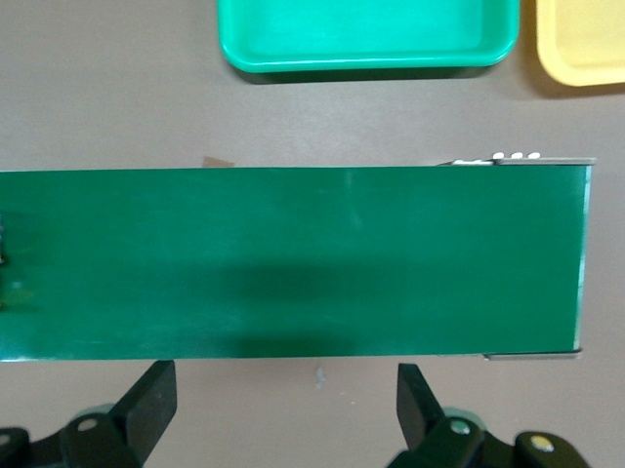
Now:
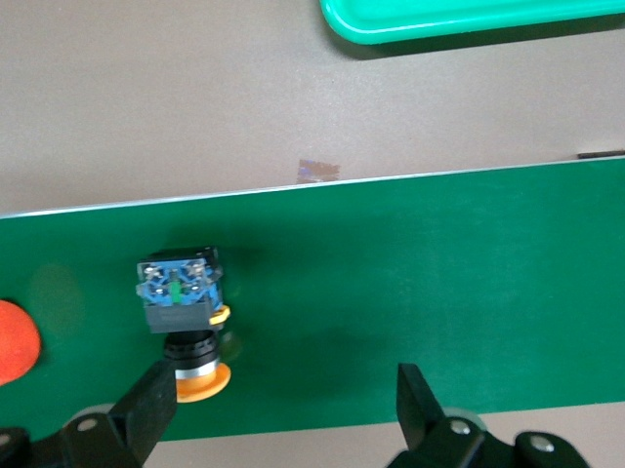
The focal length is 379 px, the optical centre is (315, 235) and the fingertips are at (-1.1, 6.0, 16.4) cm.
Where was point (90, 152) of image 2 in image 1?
[40, 136]
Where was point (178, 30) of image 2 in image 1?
[117, 51]
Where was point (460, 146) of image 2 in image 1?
[330, 154]
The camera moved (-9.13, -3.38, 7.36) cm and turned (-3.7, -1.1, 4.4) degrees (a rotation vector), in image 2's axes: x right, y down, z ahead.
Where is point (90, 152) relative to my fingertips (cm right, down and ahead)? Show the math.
In image 1: (40, 136)
Lens distortion: small
Without the rotation = (40, 136) rotated by (3.7, 1.1, -4.4) degrees = (39, 132)
Disparity in x = 39 − 90 = -51 px
Pixels from centre = 39 − 315 = -276 px
Depth = (focal length × move right − pixels from centre × move ahead) ÷ disparity = (379 × (-9.13) − (-276) × 7.36) ÷ (-51) = (-3460.27 − (-2031.36)) ÷ (-51) = -1428.91 ÷ (-51) = 28.0 cm
Right of the camera ≈ -16.8 cm
Down from the camera ≈ -6.2 cm
From the fingertips = (right, down, depth) − fingertips = (-16.8, -6.2, 28.0) − (-1.1, 6.0, 16.4) = (-15.7, -12.2, 11.6) cm
Would closing now pinch that exact spot? no
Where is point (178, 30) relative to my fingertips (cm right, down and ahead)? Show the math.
In image 1: (117, 51)
Lens distortion: small
Without the rotation = (117, 51) rotated by (3.7, 1.1, -4.4) degrees = (105, 38)
Disparity in x = 105 − 178 = -73 px
Pixels from centre = 105 − 315 = -210 px
Depth = (focal length × move right − pixels from centre × move ahead) ÷ disparity = (379 × (-9.13) − (-210) × 7.36) ÷ (-73) = (-3460.27 − (-1545.6)) ÷ (-73) = -1914.67 ÷ (-73) = 26.2 cm
Right of the camera ≈ -9.6 cm
Down from the camera ≈ -14.4 cm
From the fingertips = (right, down, depth) − fingertips = (-9.6, -14.4, 26.2) − (-1.1, 6.0, 16.4) = (-8.5, -20.4, 9.8) cm
Would closing now pinch that exact spot? no
